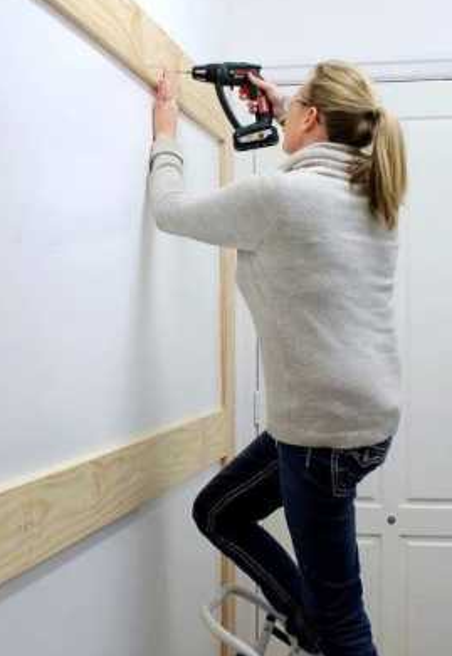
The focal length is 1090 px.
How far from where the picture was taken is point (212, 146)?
307 centimetres

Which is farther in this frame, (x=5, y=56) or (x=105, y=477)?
(x=105, y=477)

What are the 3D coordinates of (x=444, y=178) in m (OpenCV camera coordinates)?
(0.67, -0.45, 3.36)

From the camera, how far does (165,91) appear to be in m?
2.44

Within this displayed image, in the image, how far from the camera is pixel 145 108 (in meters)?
2.37

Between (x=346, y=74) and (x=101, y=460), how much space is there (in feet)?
3.07

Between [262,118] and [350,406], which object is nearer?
[350,406]

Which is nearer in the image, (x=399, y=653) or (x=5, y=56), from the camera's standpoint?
(x=5, y=56)

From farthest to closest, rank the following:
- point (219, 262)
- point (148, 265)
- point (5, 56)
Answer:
point (219, 262) > point (148, 265) > point (5, 56)

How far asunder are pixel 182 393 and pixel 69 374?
0.86 metres

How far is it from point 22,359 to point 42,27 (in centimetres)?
54

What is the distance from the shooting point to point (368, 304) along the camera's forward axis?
2.18 metres

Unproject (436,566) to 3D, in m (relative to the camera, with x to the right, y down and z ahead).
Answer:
(0.65, 0.74, 3.31)

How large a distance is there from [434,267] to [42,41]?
185 centimetres

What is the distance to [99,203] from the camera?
2.05 metres

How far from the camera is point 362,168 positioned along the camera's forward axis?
217 cm

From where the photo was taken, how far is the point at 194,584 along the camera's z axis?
2770 mm

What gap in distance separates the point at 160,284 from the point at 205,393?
60 centimetres

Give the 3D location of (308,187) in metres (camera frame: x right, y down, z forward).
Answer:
(0.16, -0.27, 2.11)

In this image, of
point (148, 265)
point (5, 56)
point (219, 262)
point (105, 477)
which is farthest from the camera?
point (219, 262)

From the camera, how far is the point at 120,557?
215cm

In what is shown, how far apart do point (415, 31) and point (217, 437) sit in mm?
1386

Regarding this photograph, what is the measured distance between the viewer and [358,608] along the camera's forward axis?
2.20 meters
